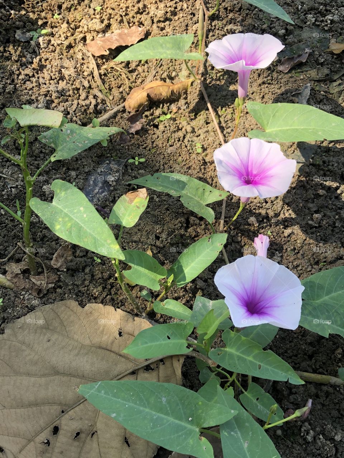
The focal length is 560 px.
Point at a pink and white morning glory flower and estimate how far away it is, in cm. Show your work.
Pixel: (260, 292)
Edges: (217, 272), (300, 311)
Size in the image = √((300 − 217)² + (311 − 272)²) = 92 px
Physical size ≈ 6.4 cm
Distance = focal length × physical size / size in the image = 560 × 6.4 / 92 = 39.0 cm
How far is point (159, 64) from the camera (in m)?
0.591
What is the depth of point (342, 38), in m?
0.601
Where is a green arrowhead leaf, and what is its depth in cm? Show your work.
Pixel: (185, 190)
Edges: (130, 181), (221, 199)
Size in the image = √((221 − 130)² + (199 − 181)²) = 93 px
Physical size ≈ 8.1 cm
Distance = focal length × physical size / size in the image = 560 × 8.1 / 93 = 48.8 cm
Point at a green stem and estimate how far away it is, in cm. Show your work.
Pixel: (27, 207)
Edges: (26, 127), (31, 274)
Size in the image = √((31 − 26)² + (274 − 127)²) = 147 px
Physical size ≈ 12.0 cm
Distance = focal length × physical size / size in the image = 560 × 12.0 / 147 = 45.7 cm
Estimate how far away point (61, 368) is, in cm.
43.6
